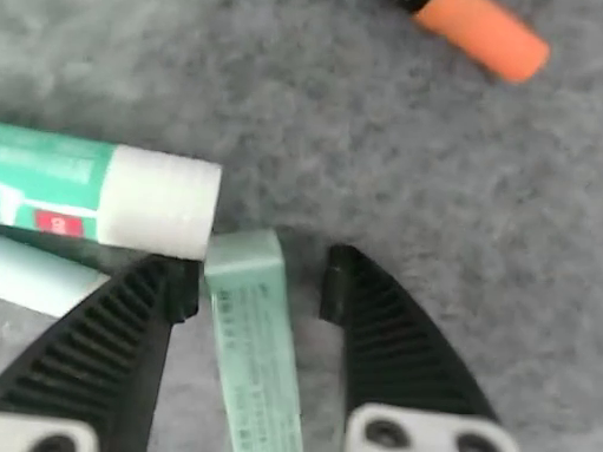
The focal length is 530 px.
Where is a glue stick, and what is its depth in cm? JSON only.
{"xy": [32, 181], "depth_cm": 10.5}
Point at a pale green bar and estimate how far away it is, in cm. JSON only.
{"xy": [254, 358], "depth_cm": 11.3}
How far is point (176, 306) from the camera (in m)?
0.113
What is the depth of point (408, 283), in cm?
12.3
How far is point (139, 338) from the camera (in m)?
0.097
